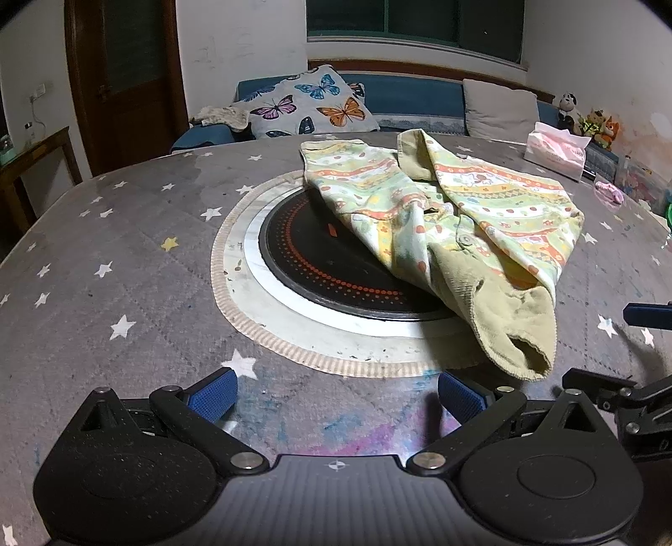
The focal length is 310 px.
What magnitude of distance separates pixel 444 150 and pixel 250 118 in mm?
1258

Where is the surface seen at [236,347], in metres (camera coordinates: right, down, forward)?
(-0.062, 0.032, 0.181)

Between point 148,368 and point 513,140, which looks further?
point 513,140

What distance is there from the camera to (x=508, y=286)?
21.4 centimetres

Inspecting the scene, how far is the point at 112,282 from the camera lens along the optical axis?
0.226 m

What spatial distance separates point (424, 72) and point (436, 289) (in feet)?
7.387

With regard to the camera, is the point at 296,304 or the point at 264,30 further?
the point at 264,30

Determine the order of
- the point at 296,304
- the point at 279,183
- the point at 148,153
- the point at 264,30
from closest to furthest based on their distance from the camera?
the point at 296,304 → the point at 279,183 → the point at 264,30 → the point at 148,153

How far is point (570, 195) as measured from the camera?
36.7 centimetres

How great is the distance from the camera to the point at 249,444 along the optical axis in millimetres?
138

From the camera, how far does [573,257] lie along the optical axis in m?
0.249

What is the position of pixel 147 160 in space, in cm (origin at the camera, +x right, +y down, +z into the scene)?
(-135.3, -94.8, 175.3)

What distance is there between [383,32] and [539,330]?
2717 mm

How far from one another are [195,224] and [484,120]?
1.910 metres

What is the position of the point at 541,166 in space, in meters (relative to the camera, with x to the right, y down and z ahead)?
(0.375, -0.238, 0.454)

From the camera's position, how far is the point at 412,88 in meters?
1.519

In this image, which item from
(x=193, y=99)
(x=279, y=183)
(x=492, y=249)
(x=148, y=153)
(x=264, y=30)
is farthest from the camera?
(x=148, y=153)

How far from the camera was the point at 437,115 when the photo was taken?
162.9cm

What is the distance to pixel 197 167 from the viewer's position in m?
0.415

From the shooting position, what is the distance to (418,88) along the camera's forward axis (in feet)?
4.987

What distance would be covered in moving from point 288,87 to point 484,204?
143.6cm

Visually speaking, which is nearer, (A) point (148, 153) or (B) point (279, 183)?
(B) point (279, 183)

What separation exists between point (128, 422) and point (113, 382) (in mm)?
131
